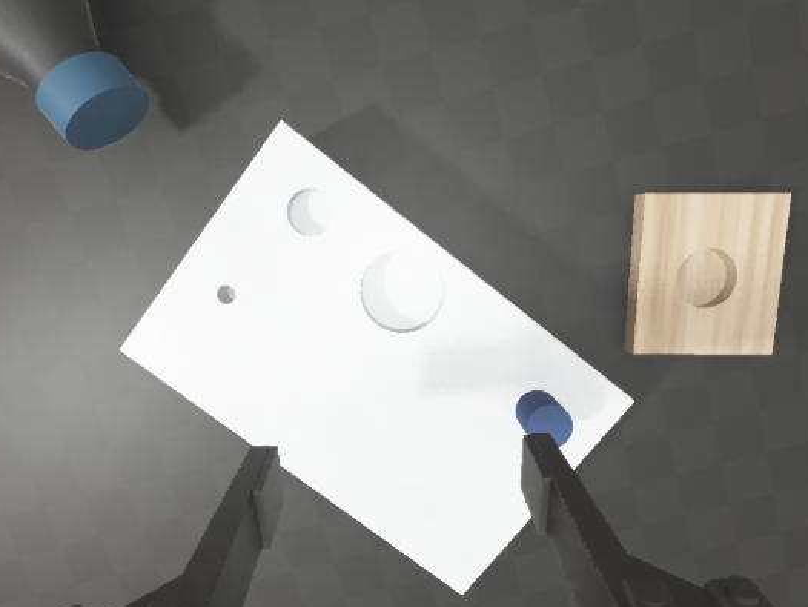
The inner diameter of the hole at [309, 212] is 16 mm.
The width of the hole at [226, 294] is 7 mm.
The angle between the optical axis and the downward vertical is 7 deg.
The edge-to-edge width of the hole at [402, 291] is 30 mm.
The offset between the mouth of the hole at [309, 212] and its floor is 8 mm.
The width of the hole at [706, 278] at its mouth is 24 mm.
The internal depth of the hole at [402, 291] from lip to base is 9 mm.
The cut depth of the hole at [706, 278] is 7 mm.
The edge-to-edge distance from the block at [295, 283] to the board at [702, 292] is 15 mm.
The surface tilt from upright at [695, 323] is 90 deg.
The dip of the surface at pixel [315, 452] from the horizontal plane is 0 deg.
